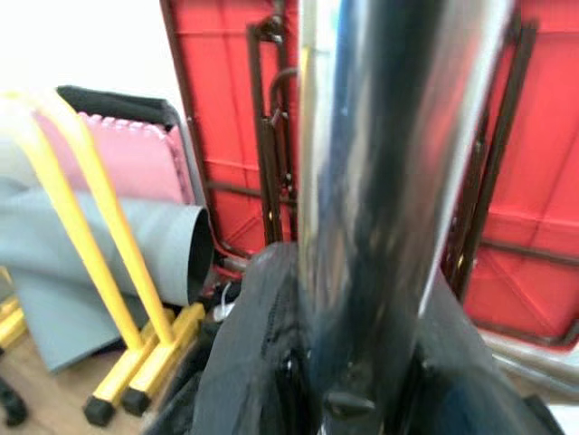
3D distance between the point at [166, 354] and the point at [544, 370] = 92.4cm
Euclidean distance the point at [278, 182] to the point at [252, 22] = 30.5cm
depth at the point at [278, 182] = 77.4cm
